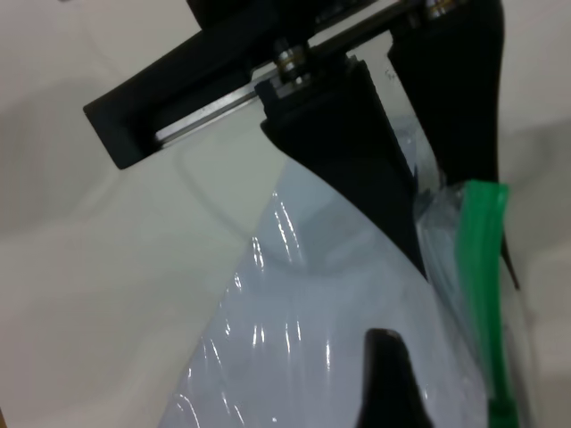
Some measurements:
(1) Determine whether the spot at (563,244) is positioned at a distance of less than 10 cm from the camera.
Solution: no
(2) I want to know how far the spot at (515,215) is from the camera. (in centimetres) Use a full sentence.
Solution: The z-distance from the camera to the spot at (515,215) is 26.0 cm.
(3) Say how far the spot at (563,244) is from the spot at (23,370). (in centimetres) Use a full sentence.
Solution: The segment joining the spot at (563,244) and the spot at (23,370) has a length of 32.1 cm.
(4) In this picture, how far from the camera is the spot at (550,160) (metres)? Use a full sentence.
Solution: Relative to the camera, the spot at (550,160) sits at a depth of 0.261 m.
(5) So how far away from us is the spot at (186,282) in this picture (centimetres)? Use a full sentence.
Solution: The spot at (186,282) sits 32.2 cm from the camera.
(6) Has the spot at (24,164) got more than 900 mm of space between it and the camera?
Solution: no
